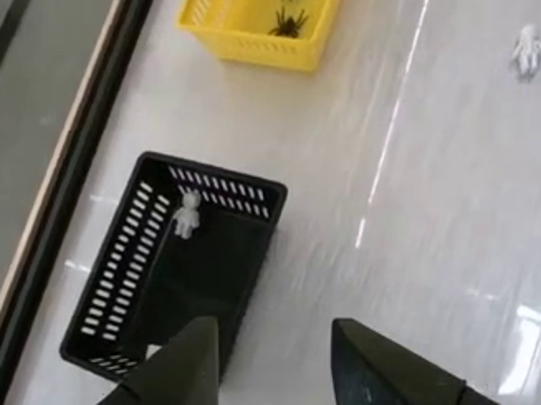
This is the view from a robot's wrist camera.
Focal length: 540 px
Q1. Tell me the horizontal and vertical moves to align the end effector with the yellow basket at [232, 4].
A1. left: 0.8 cm / up: 9.5 cm

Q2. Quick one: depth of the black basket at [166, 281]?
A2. about 40.4 cm

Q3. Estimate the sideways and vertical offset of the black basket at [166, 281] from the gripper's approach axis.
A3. left: 5.8 cm / down: 10.6 cm

